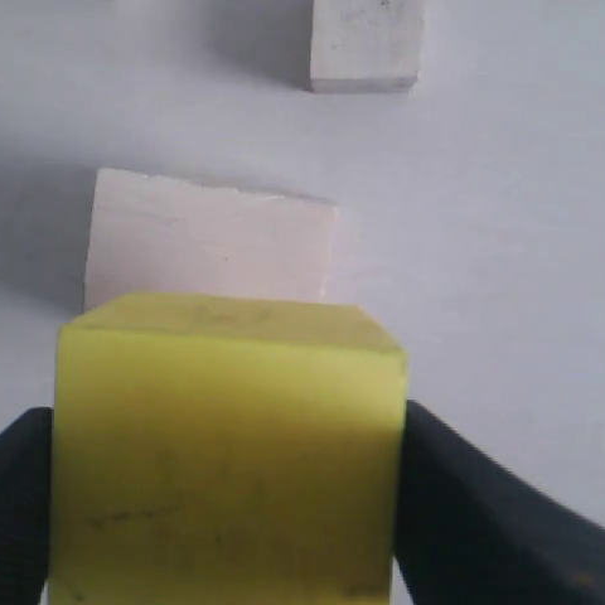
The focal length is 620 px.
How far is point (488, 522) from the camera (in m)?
0.075
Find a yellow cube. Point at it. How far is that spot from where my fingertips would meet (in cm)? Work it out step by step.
Where the fingertips would meet: pixel (221, 453), depth: about 12.0 cm
Yellow cube: pixel (228, 431), depth: about 9.9 cm
Forward = object depth - fingertip depth = 9.9 - 12.0 = -2.1 cm
Right of the fingertips: about 0.1 cm
Down from the fingertips: about -0.9 cm
Straight-line distance = sqrt(forward^2 + right^2 + down^2) = sqrt((-2.1)^2 + 0.1^2 + (-0.9)^2) = 2.3 cm
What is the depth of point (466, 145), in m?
0.259
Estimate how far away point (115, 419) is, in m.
0.099
